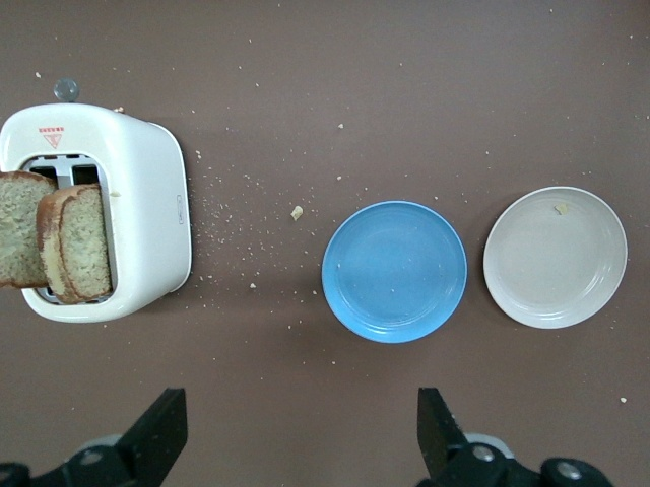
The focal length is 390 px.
The forward offset of the blue plate seen at (393, 263) from the gripper's fingertips along the gripper's axis is 39.1 cm.
The left-right offset of the small red warning triangle seen at (53, 137) with respect to the end effector is 25.6 cm left.
The lateral shift required before the jaws line up with the bread slice seen at (23, 188) is 27.0 cm left.
